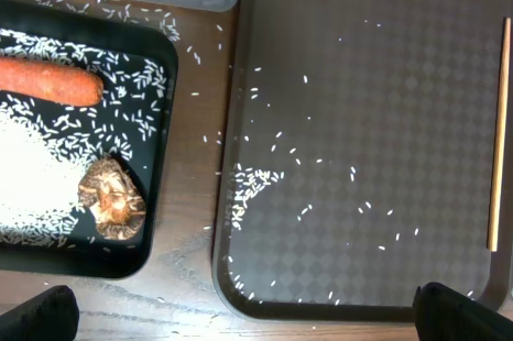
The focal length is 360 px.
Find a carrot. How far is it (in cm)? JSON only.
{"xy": [64, 84], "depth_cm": 26.1}
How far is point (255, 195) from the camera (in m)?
0.316
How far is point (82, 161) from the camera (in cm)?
28.9
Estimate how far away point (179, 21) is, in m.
0.307
